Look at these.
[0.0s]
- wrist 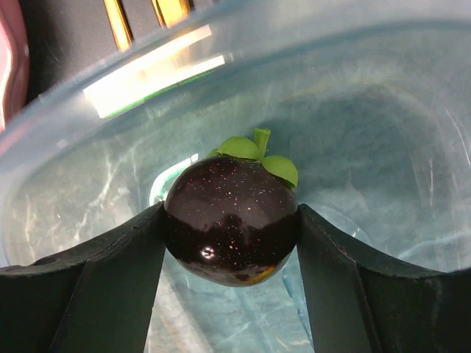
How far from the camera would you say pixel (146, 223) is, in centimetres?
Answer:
11.5 centimeters
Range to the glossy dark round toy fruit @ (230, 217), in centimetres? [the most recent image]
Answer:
11.7 centimeters
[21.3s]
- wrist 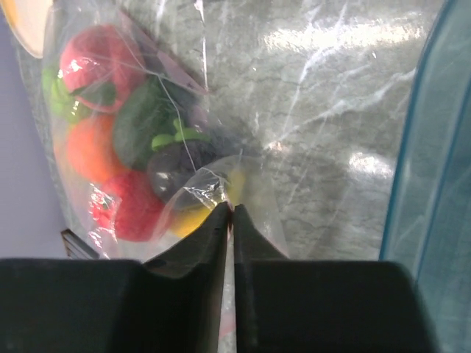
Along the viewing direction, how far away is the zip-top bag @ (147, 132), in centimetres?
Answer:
25.2 centimeters
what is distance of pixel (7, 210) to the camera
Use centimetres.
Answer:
60.5 centimeters
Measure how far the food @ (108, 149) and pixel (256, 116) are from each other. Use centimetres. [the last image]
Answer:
13.6 centimeters
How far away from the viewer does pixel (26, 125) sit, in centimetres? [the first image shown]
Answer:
18.2 centimeters
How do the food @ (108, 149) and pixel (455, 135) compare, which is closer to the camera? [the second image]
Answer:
Pixel (455, 135)
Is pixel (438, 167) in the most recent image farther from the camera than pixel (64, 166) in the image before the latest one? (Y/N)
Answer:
N
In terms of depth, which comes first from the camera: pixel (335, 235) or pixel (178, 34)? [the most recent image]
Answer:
Pixel (335, 235)
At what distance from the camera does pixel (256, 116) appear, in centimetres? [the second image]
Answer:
22.2 centimeters
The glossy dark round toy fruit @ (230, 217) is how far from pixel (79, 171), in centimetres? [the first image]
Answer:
13.3 centimeters
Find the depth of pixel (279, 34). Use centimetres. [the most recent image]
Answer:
18.9 centimeters
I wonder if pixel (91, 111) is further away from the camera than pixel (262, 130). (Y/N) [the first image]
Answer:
Y
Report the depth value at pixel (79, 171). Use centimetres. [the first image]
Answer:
19.5 centimeters
